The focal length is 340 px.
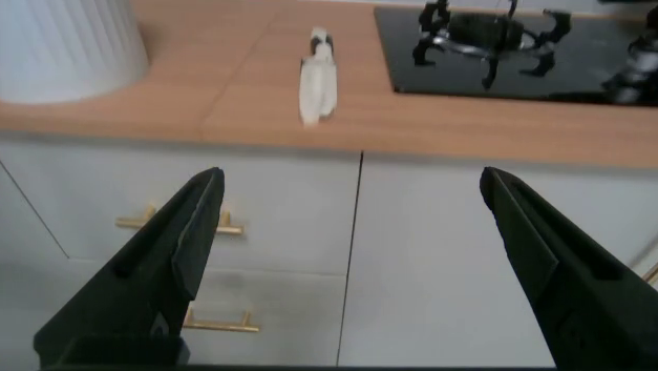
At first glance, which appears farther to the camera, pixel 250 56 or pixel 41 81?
pixel 250 56

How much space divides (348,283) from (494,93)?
0.358 m

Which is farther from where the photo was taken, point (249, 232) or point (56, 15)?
point (249, 232)

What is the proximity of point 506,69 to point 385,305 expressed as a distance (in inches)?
17.09

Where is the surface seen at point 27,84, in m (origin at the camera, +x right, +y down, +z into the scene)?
(-0.301, -0.101, 0.340)

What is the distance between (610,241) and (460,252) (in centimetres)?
20.9

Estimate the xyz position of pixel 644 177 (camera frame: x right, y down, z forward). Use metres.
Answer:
(0.370, -0.010, 0.398)

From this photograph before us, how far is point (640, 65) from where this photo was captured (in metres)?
0.442

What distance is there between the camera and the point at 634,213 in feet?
1.469

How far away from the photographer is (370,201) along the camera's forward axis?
17.41 inches

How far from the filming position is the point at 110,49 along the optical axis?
1.179 feet

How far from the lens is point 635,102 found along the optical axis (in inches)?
16.63

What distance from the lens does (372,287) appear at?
1.915 feet

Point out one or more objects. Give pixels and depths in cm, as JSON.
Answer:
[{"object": "knife", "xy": [318, 75], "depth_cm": 40.7}]

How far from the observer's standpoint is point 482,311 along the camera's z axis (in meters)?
0.653

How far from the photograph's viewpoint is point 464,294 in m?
0.605

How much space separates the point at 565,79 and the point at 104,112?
578 mm
